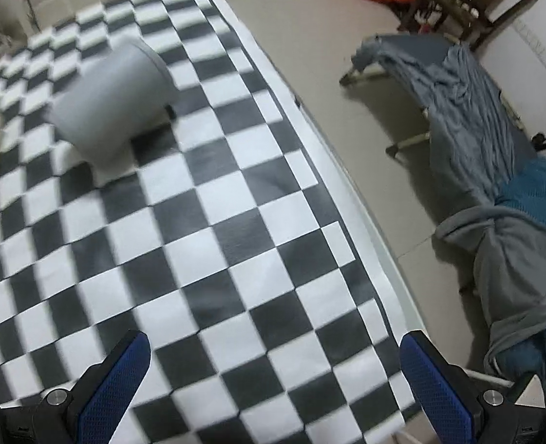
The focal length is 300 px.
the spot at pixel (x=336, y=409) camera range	8.9 inches.
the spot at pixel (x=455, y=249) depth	44.3 inches.
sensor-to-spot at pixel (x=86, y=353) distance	8.3 inches.
